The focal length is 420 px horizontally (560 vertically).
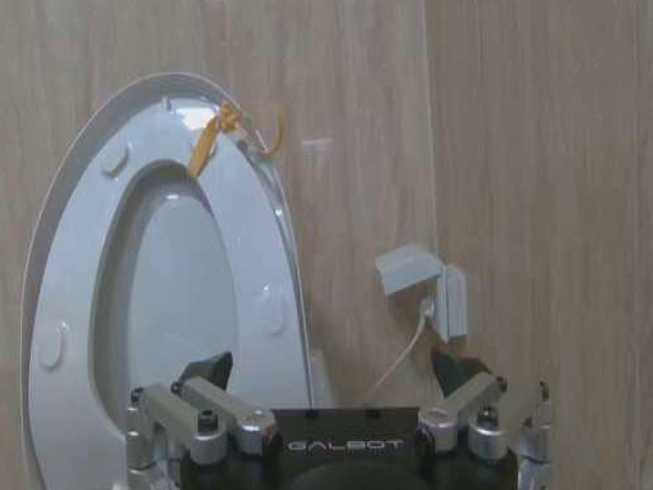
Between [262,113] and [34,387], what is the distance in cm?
54.4

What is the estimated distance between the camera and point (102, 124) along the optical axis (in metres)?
0.620

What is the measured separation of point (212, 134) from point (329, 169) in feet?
1.106

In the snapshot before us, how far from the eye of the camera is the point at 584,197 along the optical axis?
18.07 inches

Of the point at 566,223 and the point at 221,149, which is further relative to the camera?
the point at 221,149

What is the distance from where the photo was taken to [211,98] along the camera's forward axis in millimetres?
631

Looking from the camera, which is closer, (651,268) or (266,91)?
(651,268)

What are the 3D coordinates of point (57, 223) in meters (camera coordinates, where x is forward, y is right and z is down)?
(0.587, -0.389, -0.024)

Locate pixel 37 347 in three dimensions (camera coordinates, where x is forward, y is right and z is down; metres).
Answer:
(0.547, -0.388, 0.103)

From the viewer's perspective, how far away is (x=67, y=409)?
536 millimetres

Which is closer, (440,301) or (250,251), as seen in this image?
(250,251)

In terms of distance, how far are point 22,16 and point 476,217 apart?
3.108 ft

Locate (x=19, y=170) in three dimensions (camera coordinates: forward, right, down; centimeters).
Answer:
(84.9, -64.4, -11.8)

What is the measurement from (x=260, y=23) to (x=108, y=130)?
378 millimetres

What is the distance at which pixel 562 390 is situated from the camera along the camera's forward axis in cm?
53.2

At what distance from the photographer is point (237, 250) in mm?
567

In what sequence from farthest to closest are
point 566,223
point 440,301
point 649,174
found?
point 440,301 > point 566,223 > point 649,174

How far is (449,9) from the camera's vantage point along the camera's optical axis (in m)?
0.797

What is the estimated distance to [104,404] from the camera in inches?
22.27

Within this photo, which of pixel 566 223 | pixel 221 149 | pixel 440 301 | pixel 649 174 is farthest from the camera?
pixel 440 301

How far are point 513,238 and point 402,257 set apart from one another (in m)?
0.225

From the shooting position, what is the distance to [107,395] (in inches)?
22.57

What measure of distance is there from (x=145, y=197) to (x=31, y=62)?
1.531 feet
